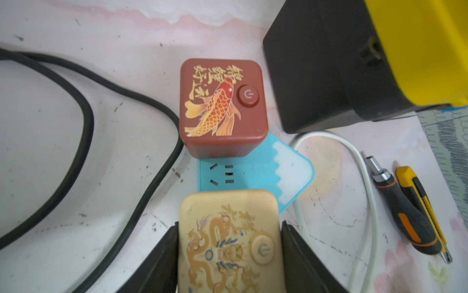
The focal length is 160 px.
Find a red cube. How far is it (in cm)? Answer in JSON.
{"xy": [222, 106], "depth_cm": 10.0}
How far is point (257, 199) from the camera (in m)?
0.091
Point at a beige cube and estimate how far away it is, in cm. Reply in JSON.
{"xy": [228, 241], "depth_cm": 8.3}
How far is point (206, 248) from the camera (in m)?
0.081
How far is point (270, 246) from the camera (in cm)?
8.3
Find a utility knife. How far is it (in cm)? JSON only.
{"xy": [420, 207], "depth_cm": 26.6}
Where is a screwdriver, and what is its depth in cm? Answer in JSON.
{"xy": [402, 203], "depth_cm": 24.6}
